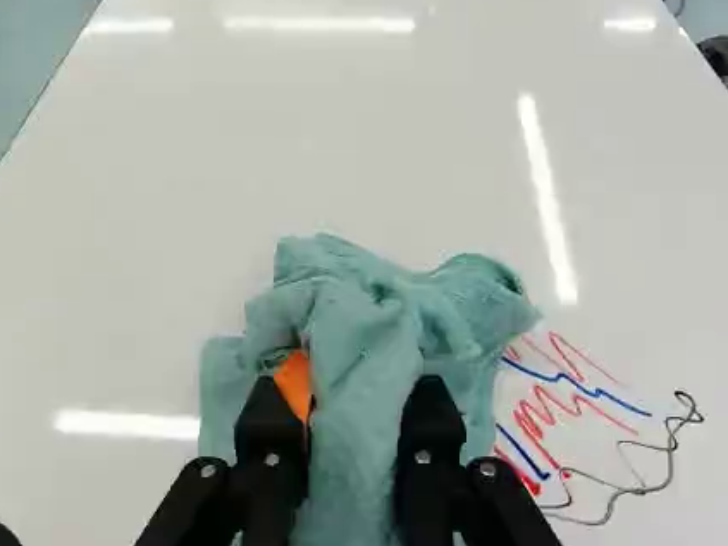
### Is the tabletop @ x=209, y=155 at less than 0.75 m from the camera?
yes

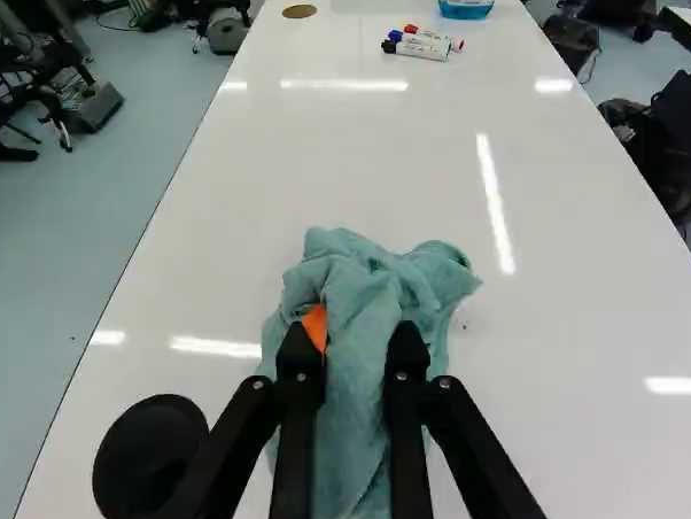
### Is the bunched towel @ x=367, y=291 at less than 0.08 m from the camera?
no

